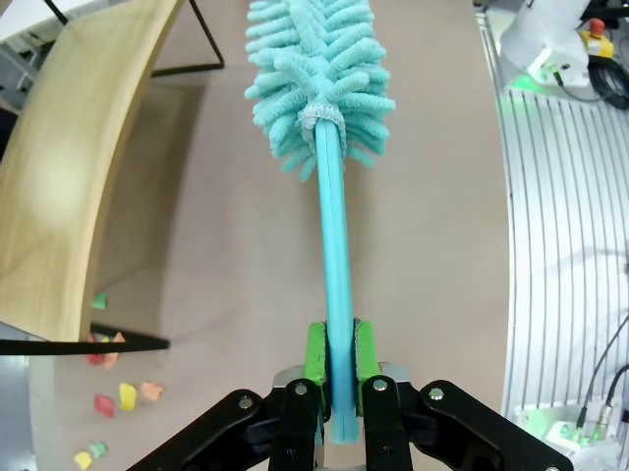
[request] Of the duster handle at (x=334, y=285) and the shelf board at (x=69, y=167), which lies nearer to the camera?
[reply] duster handle
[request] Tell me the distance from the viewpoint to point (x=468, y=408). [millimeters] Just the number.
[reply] 89
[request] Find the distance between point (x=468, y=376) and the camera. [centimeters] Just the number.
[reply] 35.7
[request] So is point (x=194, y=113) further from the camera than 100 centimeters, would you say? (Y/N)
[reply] N
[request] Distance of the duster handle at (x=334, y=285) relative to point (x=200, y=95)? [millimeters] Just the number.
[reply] 445
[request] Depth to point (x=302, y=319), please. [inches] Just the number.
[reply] 15.2
